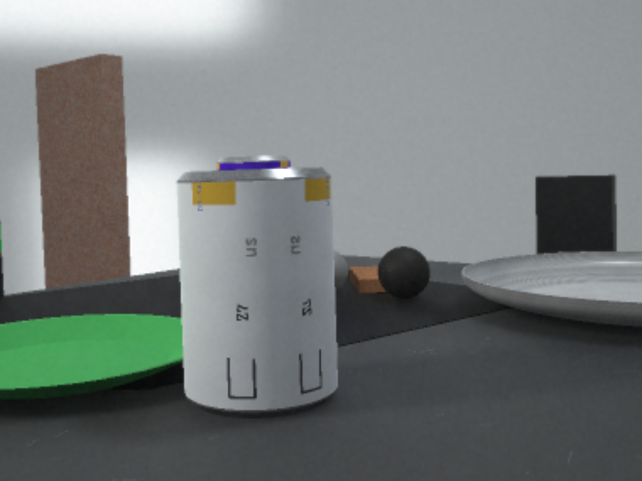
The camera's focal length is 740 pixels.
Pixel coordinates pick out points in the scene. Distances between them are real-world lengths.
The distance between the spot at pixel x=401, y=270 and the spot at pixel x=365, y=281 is 5.6 centimetres.
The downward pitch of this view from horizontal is 5°.
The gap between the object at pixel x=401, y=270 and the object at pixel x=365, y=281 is 1.0 centimetres.
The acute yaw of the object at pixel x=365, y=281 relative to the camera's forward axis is 3°.
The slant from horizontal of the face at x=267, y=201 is 90°.
